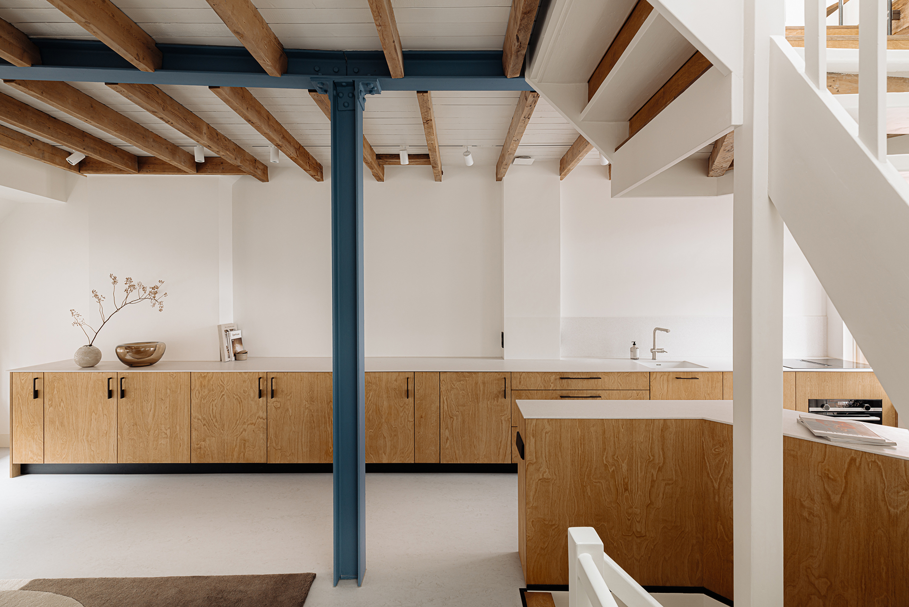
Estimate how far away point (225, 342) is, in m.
4.116
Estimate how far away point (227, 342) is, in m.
4.116
